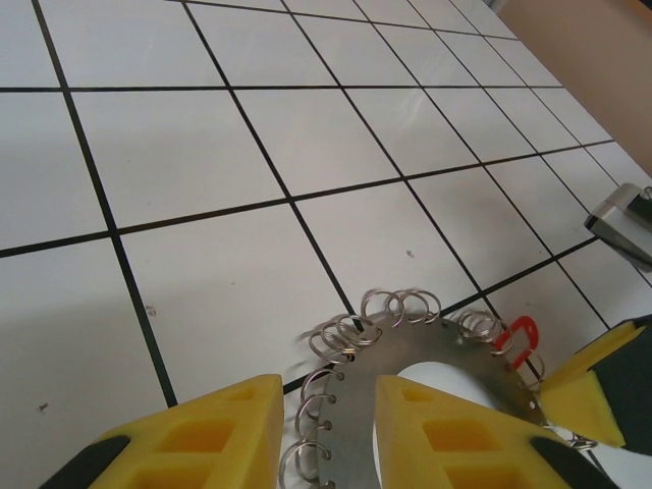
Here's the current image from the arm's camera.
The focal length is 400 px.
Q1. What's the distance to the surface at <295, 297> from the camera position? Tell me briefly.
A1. Depth: 212 mm.

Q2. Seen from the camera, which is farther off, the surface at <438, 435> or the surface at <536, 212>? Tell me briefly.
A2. The surface at <536, 212>, I'd say.

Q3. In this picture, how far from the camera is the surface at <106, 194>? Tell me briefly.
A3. The camera is 202 mm from the surface at <106, 194>.

